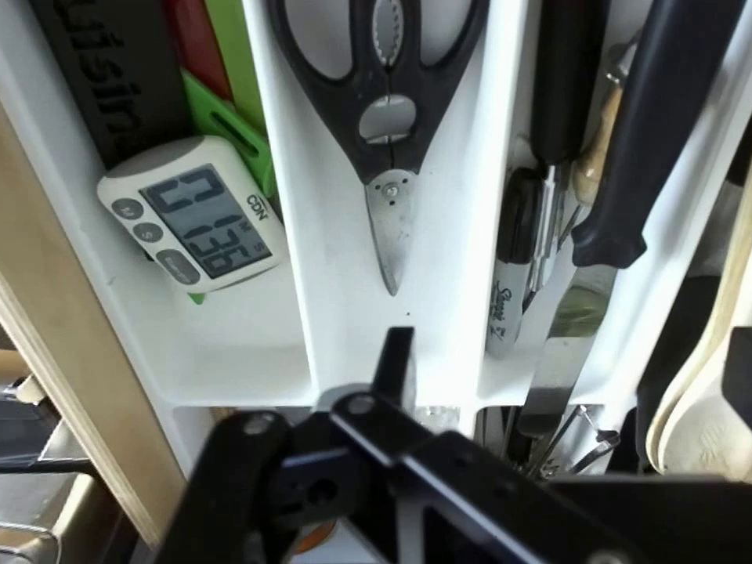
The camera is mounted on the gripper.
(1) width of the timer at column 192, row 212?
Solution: 62mm
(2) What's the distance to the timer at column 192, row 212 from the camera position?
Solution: 267mm
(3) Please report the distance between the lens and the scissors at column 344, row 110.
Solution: 233mm
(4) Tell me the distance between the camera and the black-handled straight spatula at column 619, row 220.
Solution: 242mm
